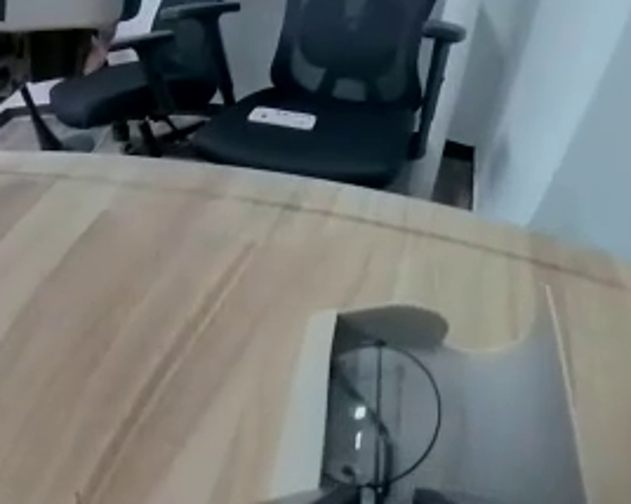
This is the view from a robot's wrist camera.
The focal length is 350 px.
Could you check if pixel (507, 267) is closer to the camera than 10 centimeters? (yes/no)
No
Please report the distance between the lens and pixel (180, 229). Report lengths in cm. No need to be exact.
23 centimeters
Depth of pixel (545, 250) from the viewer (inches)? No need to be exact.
8 inches
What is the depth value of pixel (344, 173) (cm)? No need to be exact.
76 centimeters
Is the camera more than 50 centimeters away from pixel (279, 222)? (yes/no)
No
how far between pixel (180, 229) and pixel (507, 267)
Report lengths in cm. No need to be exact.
20 centimeters
